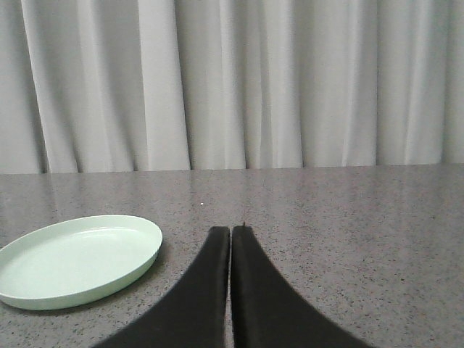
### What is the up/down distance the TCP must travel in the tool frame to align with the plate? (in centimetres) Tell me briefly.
Move 17.8 cm down.

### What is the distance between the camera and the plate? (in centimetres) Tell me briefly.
Maybe 39.6 cm.

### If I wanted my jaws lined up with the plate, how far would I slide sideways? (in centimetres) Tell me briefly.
Close to 17.4 cm to the left.

